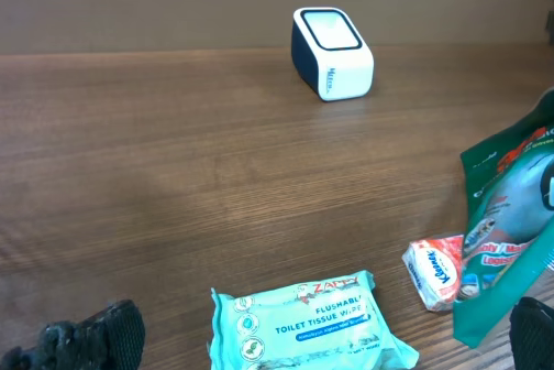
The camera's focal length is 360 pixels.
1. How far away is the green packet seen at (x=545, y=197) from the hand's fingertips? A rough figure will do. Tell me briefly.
Distance is 8 inches.
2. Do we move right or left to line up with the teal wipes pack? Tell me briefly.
For the teal wipes pack, it's left.
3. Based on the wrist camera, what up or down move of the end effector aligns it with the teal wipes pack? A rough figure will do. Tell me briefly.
Go 4 inches down.
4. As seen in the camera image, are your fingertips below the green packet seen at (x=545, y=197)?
Yes.
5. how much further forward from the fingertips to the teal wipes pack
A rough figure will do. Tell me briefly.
Around 3 inches to go.
